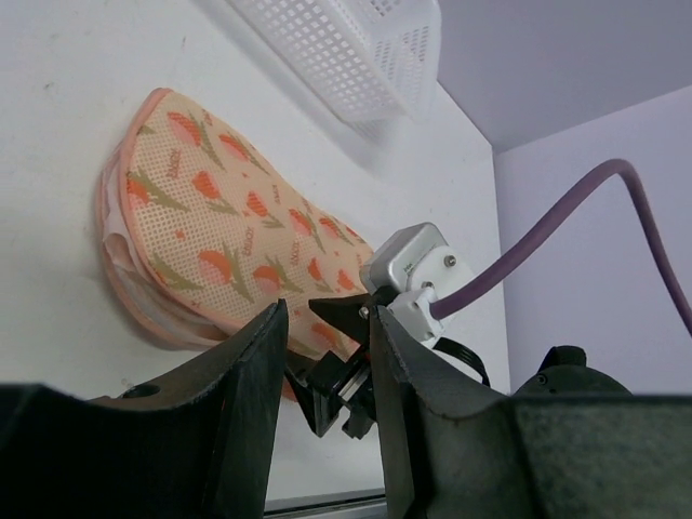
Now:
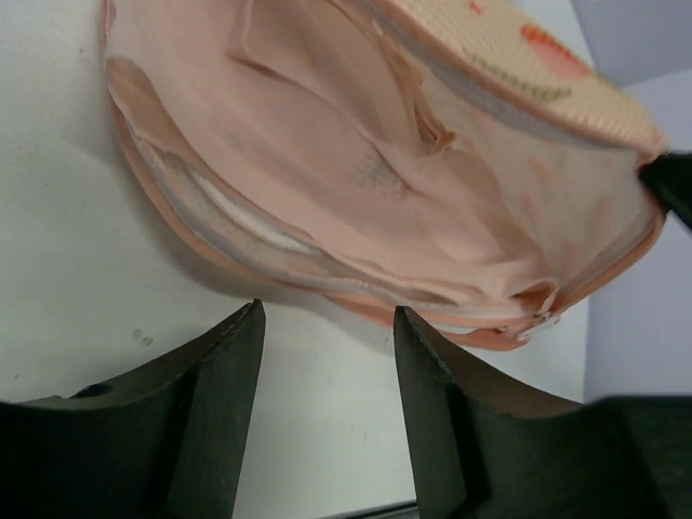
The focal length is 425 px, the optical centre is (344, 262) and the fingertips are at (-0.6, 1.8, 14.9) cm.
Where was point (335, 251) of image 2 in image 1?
[220, 325]
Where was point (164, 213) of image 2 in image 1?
[130, 308]
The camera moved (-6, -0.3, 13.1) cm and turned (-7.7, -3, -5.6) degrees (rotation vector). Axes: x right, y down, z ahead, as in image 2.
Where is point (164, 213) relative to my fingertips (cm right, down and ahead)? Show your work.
Match in image 1: (130, 308)
Lens distortion: small
Without the rotation = (130, 308) rotated by (7.7, 3, 5.6) degrees = (157, 231)
Disparity in y = 231 - 213 = 18 px
Pixels from centre = 231 - 262 = -31 px
Depth = (focal length · move down - pixels from centre · move ahead) / disparity = (425 · (-0.3) - (-31) · 13.1) / 18 = (-127.5 - (-406.1)) / 18 = 278.6 / 18 = 15.5 cm
Right of the camera = (x - centre x) · depth / focal length = (164 - 344) · 15.5 / 425 = -6.6 cm
Down from the camera = (y - centre y) · depth / focal length = (213 - 262) · 15.5 / 425 = -1.8 cm
Offset = (right, down, depth) - fingertips = (-6.6, -1.8, 15.5) - (-0.6, 1.8, 14.9) = (-6.0, -3.6, 0.6) cm
Is that point where the fingertips would close? no
